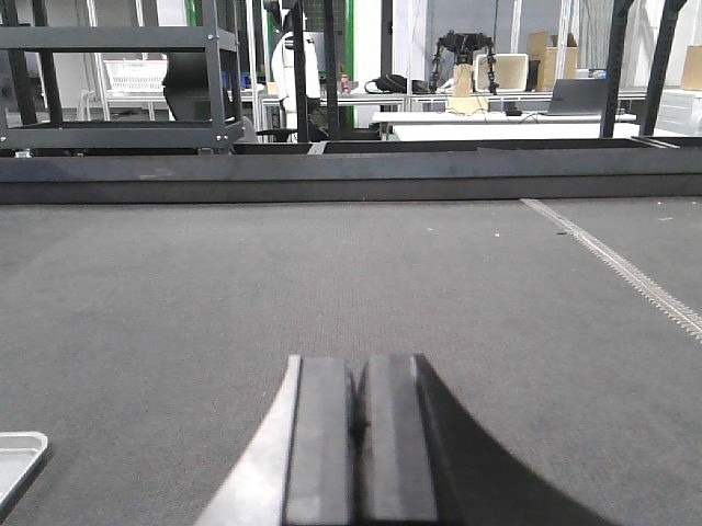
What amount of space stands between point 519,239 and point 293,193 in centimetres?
39.3

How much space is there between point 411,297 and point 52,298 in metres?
0.38

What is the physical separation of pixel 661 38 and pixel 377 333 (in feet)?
5.71

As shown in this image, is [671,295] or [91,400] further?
[671,295]

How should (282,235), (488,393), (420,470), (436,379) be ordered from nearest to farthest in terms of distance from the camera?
1. (420,470)
2. (436,379)
3. (488,393)
4. (282,235)

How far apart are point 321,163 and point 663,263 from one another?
1.714ft

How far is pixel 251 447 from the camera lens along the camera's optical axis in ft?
0.28

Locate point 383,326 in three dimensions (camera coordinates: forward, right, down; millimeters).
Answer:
(500, 33, 74)

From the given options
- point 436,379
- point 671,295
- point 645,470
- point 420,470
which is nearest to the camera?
point 420,470

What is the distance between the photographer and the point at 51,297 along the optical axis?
0.58m

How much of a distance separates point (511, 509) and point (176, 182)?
93.4cm

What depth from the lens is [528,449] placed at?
1.126 ft

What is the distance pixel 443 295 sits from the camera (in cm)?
56.2

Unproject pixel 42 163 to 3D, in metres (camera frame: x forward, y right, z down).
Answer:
(0.951, -0.531, -0.144)

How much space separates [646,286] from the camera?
0.57 m

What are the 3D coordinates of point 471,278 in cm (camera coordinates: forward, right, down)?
(60.0, 13.7, 3.6)

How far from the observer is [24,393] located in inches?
16.04

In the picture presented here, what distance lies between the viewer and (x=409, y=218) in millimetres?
828

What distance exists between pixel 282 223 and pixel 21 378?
0.45m

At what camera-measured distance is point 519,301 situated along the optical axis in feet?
1.79

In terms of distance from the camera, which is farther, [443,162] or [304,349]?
[443,162]

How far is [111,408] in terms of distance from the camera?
1.279 ft

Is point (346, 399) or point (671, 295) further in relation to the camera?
point (671, 295)
